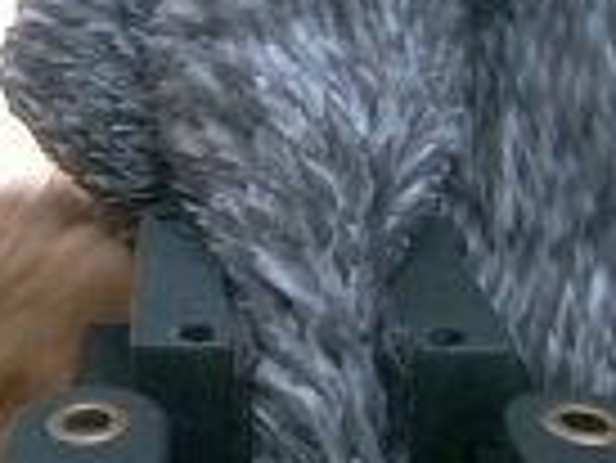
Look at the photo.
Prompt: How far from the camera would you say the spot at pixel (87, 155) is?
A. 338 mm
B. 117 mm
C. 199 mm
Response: B

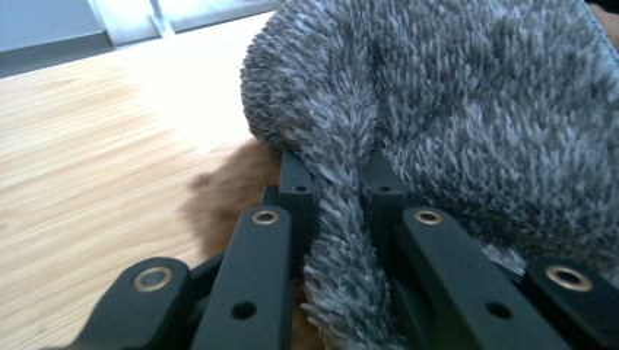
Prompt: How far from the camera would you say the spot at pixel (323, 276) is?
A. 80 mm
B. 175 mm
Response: A

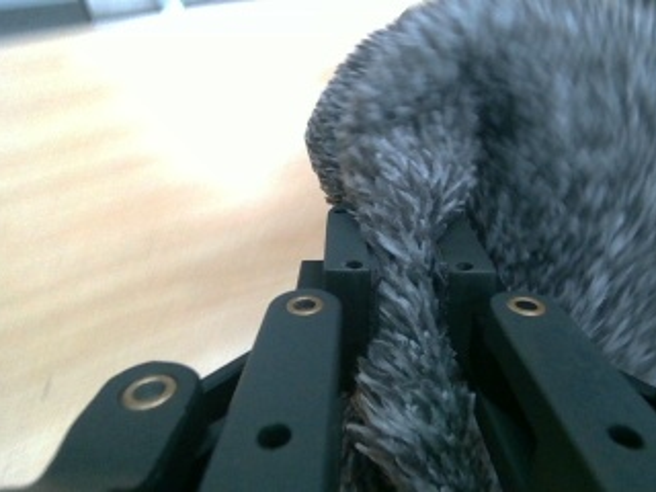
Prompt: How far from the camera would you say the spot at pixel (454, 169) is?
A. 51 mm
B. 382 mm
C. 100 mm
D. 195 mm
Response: C

